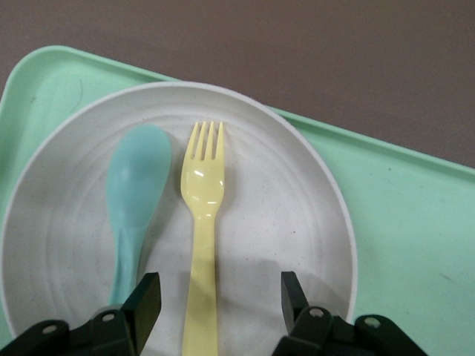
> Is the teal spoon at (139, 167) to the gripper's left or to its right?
left
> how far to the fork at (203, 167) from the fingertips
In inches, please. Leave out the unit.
3
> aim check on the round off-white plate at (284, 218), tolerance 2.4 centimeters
nope
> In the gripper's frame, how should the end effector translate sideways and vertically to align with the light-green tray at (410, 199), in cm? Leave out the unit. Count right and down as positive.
[11, -5]
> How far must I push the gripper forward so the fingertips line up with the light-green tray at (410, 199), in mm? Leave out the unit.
10
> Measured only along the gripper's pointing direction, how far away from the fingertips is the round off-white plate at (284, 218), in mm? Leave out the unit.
11
